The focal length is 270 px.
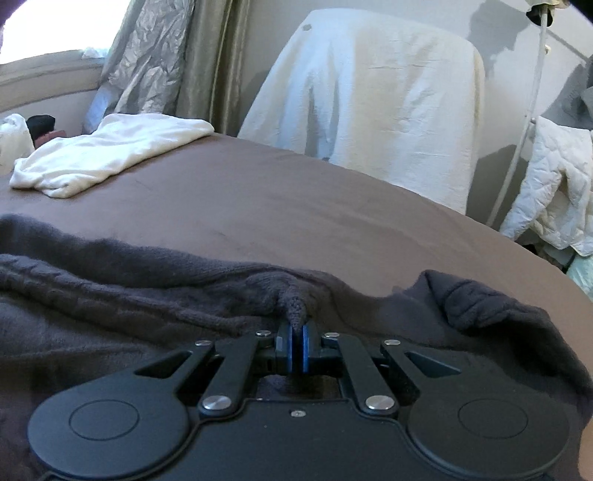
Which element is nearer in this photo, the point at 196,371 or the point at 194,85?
the point at 196,371

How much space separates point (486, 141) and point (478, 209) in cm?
27.9

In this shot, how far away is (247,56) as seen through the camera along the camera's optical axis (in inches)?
41.10

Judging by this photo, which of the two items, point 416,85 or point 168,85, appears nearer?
point 416,85

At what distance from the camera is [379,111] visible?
0.691 meters

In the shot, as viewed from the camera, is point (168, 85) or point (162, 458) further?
point (168, 85)

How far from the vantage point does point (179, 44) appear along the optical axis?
80.0cm

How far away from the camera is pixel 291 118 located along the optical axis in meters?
0.828

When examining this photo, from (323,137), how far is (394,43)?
1.297ft

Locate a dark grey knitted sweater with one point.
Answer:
(130, 296)

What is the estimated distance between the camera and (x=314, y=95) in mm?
765

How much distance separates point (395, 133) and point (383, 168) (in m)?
0.114

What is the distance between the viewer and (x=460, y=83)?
22.44 inches

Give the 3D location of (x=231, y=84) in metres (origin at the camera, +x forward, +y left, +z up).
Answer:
(1.066, 0.298, 0.783)

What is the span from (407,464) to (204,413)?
1.65 inches

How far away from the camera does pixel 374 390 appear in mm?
59

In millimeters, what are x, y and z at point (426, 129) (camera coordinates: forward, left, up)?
(665, -371, 358)

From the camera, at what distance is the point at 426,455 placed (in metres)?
0.037
